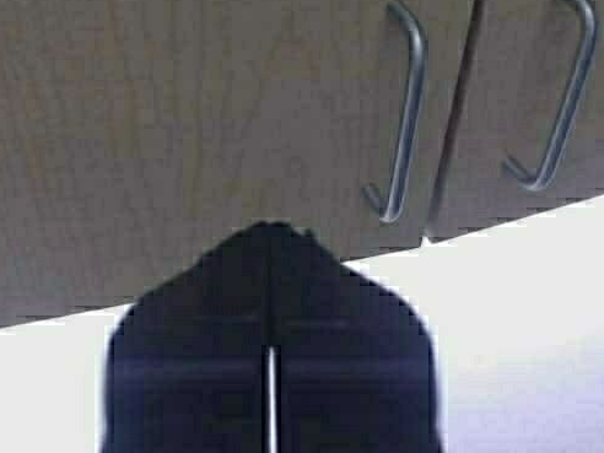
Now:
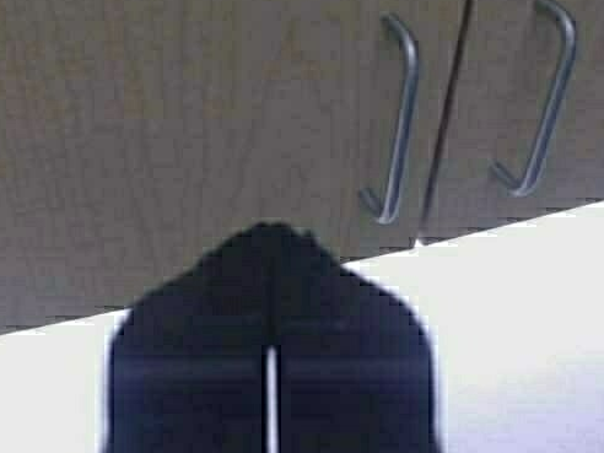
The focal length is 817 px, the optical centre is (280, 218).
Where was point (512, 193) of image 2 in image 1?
[526, 188]
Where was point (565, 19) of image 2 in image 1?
[585, 6]
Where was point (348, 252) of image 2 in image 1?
[349, 251]
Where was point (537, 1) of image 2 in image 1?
out of view
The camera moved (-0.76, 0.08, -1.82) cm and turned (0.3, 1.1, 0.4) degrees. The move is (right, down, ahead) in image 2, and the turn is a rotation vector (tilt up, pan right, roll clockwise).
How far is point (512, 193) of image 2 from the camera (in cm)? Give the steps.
Match in image 1: (526, 188)
Lens distortion: small
Without the rotation = (526, 188) rotated by (-0.3, -1.1, -0.4) degrees = (509, 191)
Parallax in x = 509 − 512 = -3 px, too small to triangulate
Depth ≈ 44.6 cm
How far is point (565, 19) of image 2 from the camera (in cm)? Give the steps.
Match in image 1: (585, 6)
Lens distortion: small
Without the rotation = (585, 6) rotated by (-0.3, -1.1, -0.4) degrees = (565, 10)
Parallax in y = 10 − 19 = -9 px, too small to triangulate
Depth ≈ 37.6 cm
